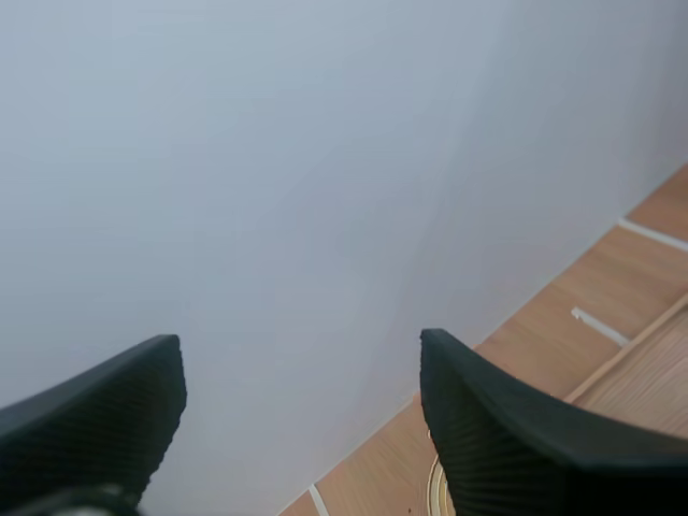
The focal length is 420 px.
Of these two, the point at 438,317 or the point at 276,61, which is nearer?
the point at 276,61

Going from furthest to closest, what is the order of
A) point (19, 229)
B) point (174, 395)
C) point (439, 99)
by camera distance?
point (439, 99) → point (19, 229) → point (174, 395)

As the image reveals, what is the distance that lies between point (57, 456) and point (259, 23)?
32.8cm

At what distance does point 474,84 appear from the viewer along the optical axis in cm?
42.5

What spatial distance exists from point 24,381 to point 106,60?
0.907 ft

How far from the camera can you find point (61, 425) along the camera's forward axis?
7.1 centimetres

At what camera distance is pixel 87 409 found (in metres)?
0.08

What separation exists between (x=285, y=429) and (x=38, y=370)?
276 mm

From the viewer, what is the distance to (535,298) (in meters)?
0.62

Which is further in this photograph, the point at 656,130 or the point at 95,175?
the point at 656,130

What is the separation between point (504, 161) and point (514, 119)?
48 millimetres

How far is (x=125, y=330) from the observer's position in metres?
0.38

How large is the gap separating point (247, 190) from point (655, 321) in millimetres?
491

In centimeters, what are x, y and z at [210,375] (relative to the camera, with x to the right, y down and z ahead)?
(-14.9, 12.5, 43.7)

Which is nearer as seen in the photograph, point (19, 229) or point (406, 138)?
point (19, 229)

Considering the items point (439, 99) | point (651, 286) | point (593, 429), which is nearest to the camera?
point (593, 429)

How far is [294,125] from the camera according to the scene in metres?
0.36

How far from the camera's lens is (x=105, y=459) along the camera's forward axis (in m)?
0.08

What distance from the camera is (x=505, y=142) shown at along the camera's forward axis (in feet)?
1.56

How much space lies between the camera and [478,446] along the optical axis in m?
0.08

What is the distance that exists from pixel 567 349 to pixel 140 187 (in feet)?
1.75

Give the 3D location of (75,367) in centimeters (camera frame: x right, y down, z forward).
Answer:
(-24.7, 9.9, 37.0)

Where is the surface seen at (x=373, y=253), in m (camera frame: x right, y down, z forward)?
(0.024, -0.004, 0.463)
